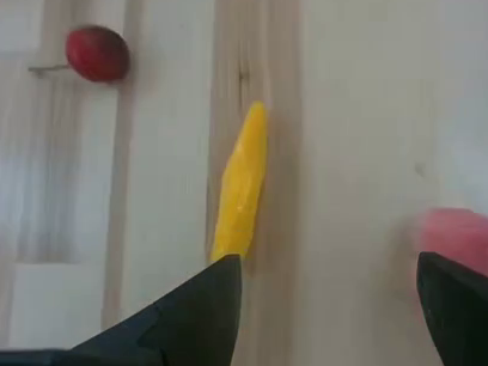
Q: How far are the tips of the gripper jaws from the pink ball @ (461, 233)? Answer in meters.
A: 0.051 meters.
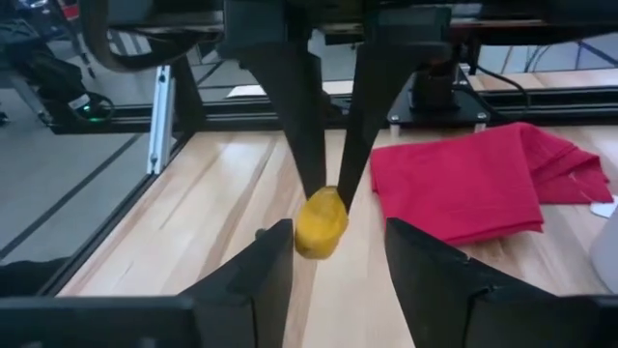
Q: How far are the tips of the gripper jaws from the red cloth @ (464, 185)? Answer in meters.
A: 0.237 meters.
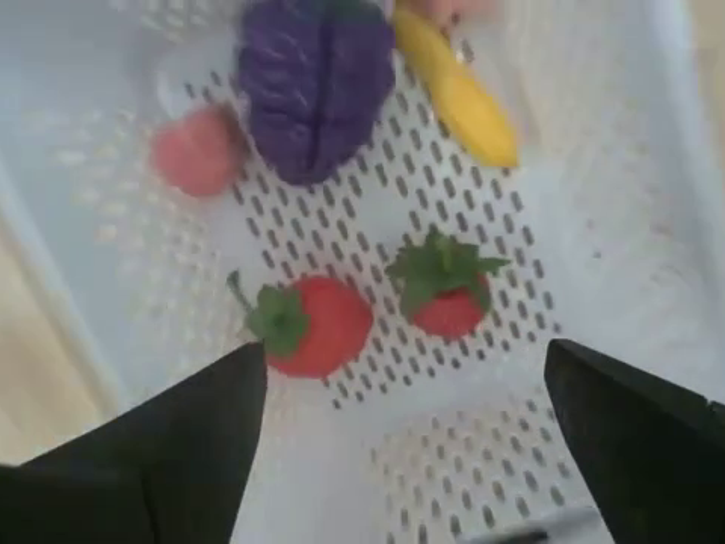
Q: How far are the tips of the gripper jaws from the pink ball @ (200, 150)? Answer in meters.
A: 0.115 meters.
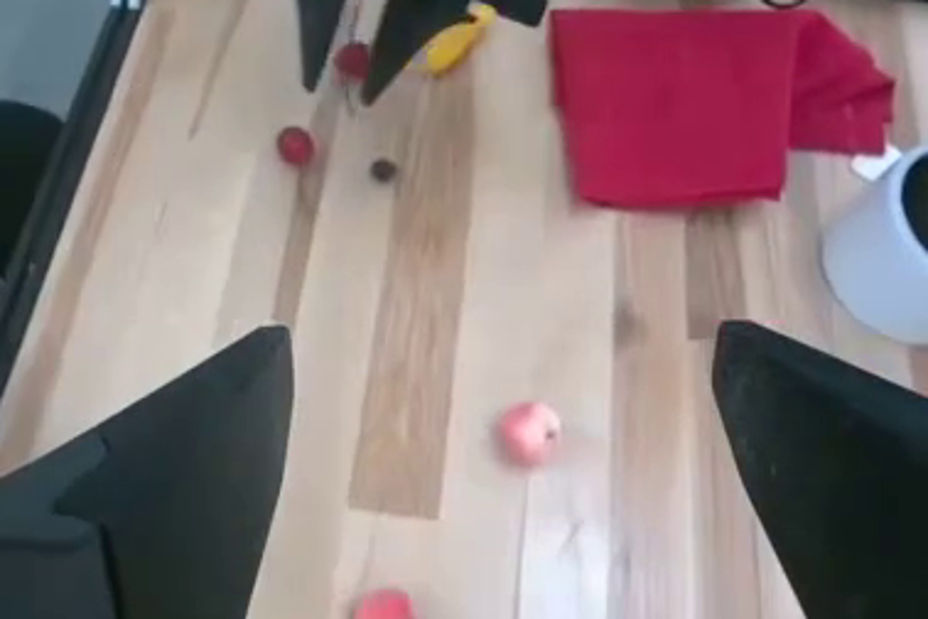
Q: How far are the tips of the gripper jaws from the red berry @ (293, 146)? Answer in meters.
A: 0.384 meters.
